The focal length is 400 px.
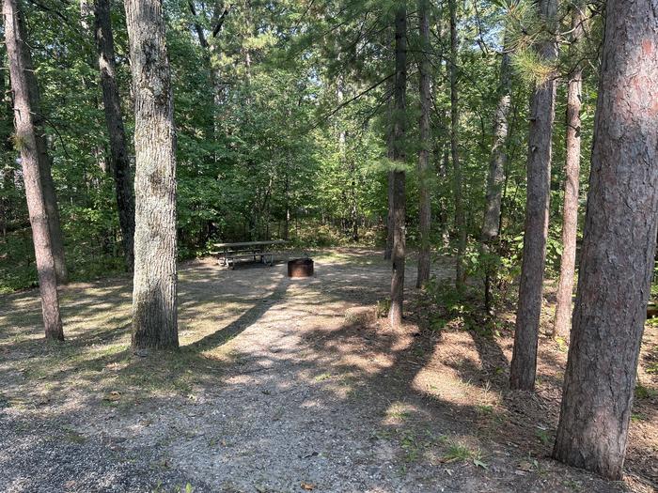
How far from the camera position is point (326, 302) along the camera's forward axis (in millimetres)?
8297

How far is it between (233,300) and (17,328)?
145 inches

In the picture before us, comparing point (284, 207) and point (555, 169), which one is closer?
point (555, 169)

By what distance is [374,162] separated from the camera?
5.82 meters

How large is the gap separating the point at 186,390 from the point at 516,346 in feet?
11.9

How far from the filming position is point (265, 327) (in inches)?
263

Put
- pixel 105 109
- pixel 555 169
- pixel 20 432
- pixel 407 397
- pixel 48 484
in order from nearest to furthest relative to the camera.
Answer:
pixel 48 484
pixel 20 432
pixel 407 397
pixel 555 169
pixel 105 109

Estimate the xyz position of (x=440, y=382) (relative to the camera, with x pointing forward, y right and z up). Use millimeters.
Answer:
(4730, 1331, -1629)

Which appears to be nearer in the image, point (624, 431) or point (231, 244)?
point (624, 431)

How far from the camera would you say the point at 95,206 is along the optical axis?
41.0 ft

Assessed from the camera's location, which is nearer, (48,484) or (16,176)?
(48,484)

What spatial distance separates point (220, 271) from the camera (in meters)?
12.0

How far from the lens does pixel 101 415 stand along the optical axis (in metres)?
3.42

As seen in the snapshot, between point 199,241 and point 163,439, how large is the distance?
13.4 metres

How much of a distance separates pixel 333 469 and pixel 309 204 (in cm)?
1557

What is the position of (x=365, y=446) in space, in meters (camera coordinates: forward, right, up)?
(3.13, 0.29, -1.58)

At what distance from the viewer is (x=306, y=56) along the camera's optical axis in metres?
8.63

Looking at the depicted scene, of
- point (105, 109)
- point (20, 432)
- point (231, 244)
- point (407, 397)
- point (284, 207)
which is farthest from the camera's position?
point (284, 207)

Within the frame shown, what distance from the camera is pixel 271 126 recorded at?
14.7 metres

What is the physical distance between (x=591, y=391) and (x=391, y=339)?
140 inches

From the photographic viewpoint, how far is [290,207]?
18031mm

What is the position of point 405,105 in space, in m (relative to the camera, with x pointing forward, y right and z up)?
(6.11, 1.18, 2.18)

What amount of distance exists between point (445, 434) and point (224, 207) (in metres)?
12.7
